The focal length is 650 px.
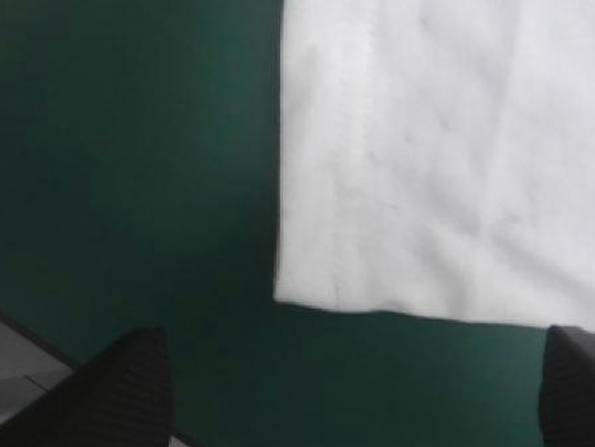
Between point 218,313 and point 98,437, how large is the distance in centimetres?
7.5

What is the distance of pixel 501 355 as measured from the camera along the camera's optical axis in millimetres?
164

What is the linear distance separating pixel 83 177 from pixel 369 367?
0.281 feet

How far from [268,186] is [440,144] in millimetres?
43

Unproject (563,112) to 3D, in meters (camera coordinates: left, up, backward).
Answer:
(-0.061, 0.026, -0.147)

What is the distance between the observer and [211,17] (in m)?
0.153

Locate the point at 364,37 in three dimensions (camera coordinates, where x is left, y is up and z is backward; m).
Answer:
(-0.015, 0.043, -0.149)

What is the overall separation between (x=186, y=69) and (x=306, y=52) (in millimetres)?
29

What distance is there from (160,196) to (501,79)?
8.6 cm

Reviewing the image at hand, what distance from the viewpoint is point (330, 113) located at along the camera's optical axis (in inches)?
6.03

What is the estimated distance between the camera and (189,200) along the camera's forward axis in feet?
0.536

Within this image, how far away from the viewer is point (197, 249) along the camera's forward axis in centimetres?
16.6

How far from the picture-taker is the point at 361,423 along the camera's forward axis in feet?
0.562

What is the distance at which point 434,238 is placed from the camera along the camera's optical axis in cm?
15.7

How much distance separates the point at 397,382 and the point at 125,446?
82 mm

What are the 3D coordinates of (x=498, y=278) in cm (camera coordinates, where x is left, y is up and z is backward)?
(-4.9, -1.3, -15.7)

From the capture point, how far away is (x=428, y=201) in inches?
6.13

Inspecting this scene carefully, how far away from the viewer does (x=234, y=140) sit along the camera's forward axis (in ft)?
0.520
